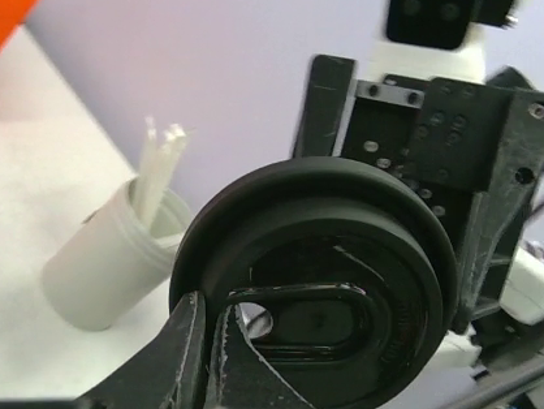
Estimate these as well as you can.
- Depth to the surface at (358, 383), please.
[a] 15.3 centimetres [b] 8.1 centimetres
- a
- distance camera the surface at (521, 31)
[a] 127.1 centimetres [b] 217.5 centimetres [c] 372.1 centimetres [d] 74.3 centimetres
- d
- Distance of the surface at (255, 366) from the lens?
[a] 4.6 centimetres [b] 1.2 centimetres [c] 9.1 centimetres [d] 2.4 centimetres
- c
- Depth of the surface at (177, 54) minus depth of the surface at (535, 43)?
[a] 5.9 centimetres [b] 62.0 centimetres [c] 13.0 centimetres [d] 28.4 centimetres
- c
